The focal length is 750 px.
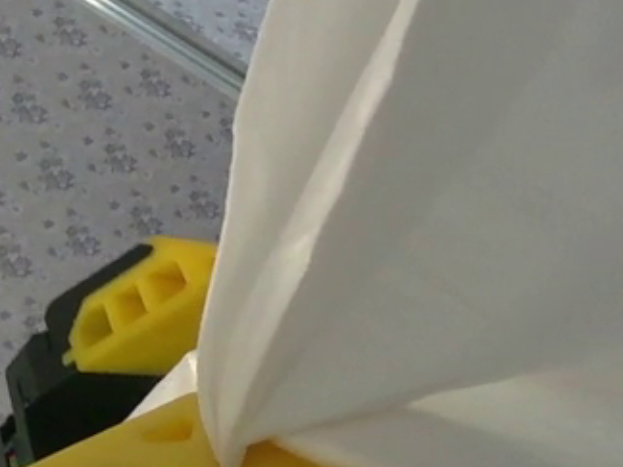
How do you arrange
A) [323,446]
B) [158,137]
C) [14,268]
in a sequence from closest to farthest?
[323,446], [14,268], [158,137]

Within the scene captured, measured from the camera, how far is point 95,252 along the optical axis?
90.1 centimetres

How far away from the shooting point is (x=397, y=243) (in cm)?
8.5

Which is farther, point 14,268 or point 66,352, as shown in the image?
point 14,268

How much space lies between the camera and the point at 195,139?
99.8 cm

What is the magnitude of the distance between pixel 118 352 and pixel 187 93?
833 mm

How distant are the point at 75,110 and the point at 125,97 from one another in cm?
7.2

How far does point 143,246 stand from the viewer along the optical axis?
0.213 m

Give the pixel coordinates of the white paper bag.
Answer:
[527, 66]

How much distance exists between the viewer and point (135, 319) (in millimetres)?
203

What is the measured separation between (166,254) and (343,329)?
0.133 meters

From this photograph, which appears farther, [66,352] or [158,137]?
[158,137]

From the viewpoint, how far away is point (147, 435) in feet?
0.262

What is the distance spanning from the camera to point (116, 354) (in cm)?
20.3

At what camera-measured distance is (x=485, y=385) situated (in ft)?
0.282

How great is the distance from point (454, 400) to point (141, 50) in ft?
3.103

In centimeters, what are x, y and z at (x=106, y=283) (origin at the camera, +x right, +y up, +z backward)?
(-5.8, -1.4, -21.1)

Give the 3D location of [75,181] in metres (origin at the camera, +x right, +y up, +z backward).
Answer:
(-0.289, 0.063, -0.894)
